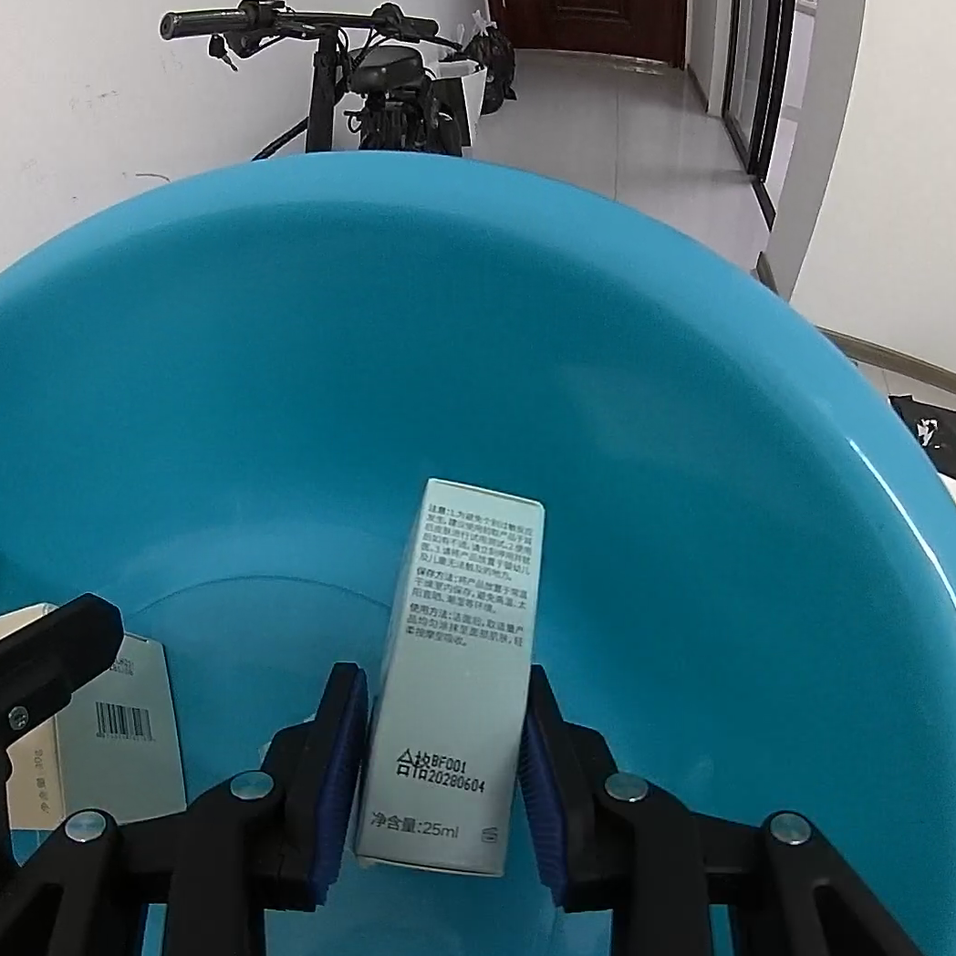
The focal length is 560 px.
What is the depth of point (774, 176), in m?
1.478
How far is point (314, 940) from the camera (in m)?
0.140
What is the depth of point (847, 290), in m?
0.971
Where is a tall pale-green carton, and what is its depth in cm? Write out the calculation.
Pixel: (458, 685)
Endpoints: (382, 667), (527, 688)
Apparent size = √((527 − 382)² + (688 − 667)²) = 147 px
Actual size ≈ 2.8 cm
Depth = focal length × actual size / apparent size = 560 × 2.8 / 147 = 10.7 cm
